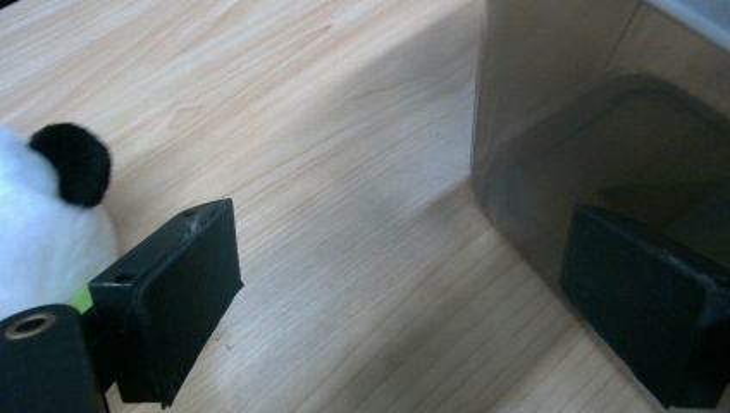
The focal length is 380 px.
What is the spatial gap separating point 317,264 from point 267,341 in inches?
1.46

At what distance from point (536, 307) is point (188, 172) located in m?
0.174

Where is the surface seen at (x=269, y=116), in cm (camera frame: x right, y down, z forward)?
(-5.2, -4.9, 20.3)

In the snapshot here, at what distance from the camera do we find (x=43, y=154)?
134mm

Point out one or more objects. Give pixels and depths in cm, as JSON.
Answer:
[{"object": "box wall", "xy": [560, 129], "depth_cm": 8.9}]

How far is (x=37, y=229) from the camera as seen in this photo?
0.114 m

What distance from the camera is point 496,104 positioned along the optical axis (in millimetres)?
106

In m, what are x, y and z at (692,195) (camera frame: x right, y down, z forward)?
(0.061, -0.002, 0.069)

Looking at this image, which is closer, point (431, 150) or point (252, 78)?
point (431, 150)

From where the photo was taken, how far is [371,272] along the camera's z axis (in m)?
0.159

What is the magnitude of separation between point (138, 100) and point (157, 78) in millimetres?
19

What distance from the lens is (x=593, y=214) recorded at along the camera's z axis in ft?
0.270

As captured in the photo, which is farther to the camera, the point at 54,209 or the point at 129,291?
the point at 54,209

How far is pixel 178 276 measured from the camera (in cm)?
7.1

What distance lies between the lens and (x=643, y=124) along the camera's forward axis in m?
0.070

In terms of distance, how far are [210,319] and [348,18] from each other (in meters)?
0.207

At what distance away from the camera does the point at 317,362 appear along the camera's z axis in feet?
0.476

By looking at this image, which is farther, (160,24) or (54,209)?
(160,24)
